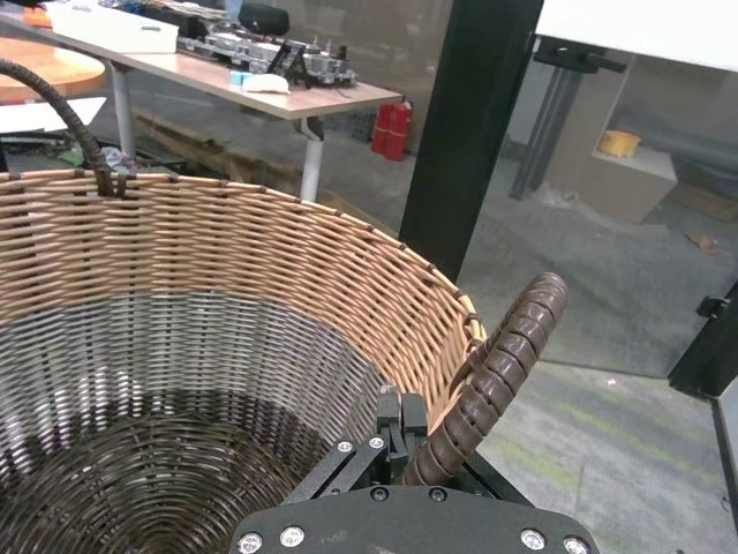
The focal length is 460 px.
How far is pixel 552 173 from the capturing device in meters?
1.406

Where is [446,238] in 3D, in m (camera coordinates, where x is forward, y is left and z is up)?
(1.902, -0.325, 0.172)

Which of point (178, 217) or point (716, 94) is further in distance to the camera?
point (716, 94)

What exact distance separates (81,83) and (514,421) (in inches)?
58.82

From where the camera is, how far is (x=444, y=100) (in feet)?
5.464

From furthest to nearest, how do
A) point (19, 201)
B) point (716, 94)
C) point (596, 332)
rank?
point (596, 332)
point (716, 94)
point (19, 201)

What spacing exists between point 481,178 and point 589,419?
926 mm

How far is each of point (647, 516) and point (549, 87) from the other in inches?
47.61

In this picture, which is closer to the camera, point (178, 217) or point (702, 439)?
point (178, 217)

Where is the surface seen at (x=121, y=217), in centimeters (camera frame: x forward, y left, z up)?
(37.0, 20.2, 5.1)

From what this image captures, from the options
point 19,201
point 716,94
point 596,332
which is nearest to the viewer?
point 19,201

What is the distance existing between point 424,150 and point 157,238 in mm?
1523

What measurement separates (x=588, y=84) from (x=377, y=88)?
80.8cm

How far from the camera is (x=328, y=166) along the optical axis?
2203 mm

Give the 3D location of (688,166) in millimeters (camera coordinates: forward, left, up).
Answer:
(1318, -937, 330)

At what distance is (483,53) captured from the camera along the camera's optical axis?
1534 mm

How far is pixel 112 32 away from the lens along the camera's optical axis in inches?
61.10

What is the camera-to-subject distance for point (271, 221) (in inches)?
15.76

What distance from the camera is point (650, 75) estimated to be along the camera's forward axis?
119.9cm

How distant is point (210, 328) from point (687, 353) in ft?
5.882

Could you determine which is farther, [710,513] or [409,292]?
[710,513]

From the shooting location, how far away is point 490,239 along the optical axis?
1568mm

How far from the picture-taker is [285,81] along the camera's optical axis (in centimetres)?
136.5
